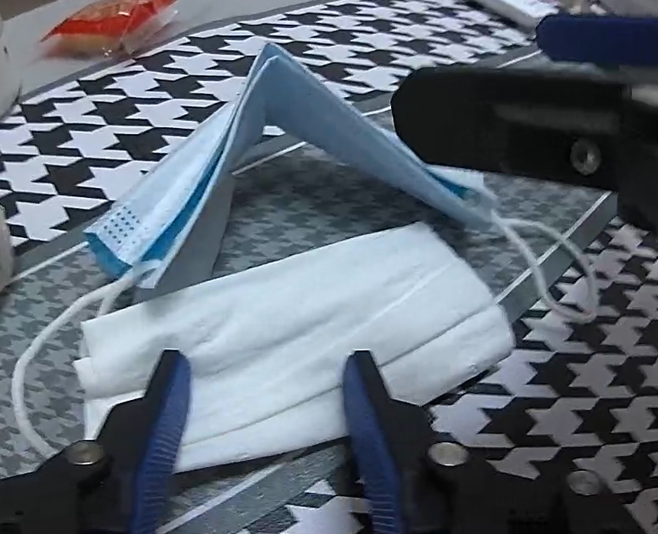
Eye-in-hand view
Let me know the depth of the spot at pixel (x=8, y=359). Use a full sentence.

The range from the camera to the spot at pixel (x=8, y=359) is 4.8 in.

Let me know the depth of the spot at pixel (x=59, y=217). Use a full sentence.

The range from the camera to the spot at pixel (x=59, y=217) is 6.3 in.

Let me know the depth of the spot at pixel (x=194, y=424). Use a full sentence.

The range from the camera to the spot at pixel (x=194, y=424) is 4.4 in.

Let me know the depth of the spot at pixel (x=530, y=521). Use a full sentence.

The range from the camera to the spot at pixel (x=530, y=521) is 2.7 in.

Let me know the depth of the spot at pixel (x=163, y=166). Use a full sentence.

The range from the camera to the spot at pixel (x=163, y=166) is 5.0 in.

